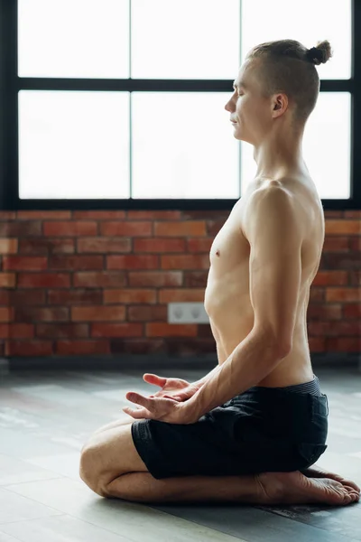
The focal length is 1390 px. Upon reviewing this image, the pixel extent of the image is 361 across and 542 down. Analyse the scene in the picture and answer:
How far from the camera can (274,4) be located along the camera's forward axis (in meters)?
7.51

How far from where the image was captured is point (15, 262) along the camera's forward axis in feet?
24.1

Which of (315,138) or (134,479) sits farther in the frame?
(315,138)

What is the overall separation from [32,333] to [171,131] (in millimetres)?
1322

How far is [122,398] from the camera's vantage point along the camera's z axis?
592 cm

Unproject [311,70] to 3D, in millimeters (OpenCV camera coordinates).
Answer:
(321, -491, 3400)

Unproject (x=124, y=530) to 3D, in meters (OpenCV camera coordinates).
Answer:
(-0.13, 0.59, 3.18)

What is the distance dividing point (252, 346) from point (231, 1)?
4.54 meters

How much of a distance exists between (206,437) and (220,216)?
13.6ft

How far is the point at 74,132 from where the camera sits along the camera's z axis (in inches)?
292

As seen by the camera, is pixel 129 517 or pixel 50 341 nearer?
pixel 129 517

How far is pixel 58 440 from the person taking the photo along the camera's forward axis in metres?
4.71

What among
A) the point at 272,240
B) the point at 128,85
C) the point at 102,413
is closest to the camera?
the point at 272,240

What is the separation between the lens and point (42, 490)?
12.3 ft

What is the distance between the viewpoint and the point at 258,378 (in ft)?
10.7

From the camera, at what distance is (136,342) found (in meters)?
7.47

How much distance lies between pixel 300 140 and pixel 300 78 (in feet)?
0.59

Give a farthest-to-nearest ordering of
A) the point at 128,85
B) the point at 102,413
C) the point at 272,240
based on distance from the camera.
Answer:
the point at 128,85 → the point at 102,413 → the point at 272,240

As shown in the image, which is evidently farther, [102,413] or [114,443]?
[102,413]

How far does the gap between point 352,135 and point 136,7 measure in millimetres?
1381

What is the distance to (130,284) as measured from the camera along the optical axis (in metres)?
7.44

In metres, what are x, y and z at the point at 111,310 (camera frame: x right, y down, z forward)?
(-0.37, 0.21, 7.44)

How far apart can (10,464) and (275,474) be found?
1.03m
